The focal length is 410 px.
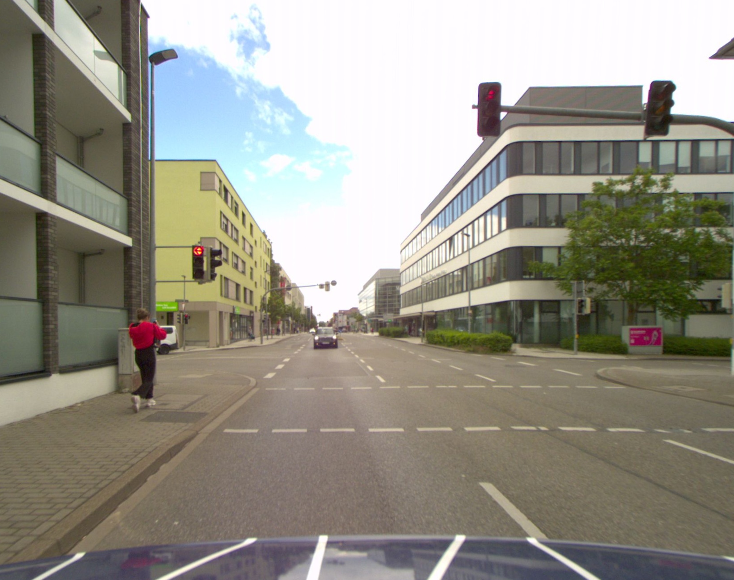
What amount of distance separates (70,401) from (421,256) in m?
52.3

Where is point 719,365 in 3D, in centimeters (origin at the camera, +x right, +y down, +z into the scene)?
(1819, 412, 2307)

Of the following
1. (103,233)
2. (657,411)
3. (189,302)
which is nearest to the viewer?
(103,233)

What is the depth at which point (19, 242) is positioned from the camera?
6143 millimetres

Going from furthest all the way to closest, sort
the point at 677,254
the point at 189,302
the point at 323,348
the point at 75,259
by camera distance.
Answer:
1. the point at 189,302
2. the point at 323,348
3. the point at 677,254
4. the point at 75,259

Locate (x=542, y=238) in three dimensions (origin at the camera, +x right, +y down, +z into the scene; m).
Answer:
(11.89, -3.43, 30.20)

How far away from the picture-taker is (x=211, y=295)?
3388 centimetres

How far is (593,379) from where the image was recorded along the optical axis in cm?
1499

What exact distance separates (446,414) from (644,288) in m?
21.7

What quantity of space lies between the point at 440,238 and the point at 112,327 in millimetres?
42338

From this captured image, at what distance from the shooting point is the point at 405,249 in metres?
68.7

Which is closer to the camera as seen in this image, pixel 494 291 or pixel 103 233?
pixel 103 233

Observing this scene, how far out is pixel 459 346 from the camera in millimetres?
29157

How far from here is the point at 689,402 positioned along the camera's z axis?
10.0 metres

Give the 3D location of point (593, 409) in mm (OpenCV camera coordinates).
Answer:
(4742, 2573, 8976)

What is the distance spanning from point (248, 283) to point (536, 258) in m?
31.4

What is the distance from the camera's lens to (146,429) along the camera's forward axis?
5.79m

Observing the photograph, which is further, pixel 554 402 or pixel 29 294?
pixel 554 402

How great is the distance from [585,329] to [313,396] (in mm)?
30825

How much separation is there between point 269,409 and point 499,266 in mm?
27322

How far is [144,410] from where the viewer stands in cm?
656

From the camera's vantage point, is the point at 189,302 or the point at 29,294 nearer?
the point at 29,294

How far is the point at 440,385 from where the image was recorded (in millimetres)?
11752
